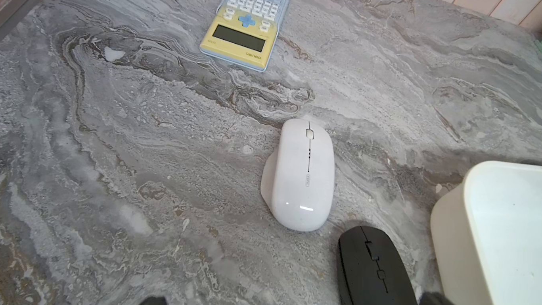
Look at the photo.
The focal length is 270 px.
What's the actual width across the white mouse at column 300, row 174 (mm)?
Just about 70 mm.

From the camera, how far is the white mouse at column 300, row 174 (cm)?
Estimated at 23.7 cm.

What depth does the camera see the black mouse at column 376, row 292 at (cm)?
Estimated at 20.6 cm.

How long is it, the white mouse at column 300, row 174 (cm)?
Around 10.3 cm long.

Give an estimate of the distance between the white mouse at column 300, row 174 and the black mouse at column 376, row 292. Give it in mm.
That's roughly 106 mm.

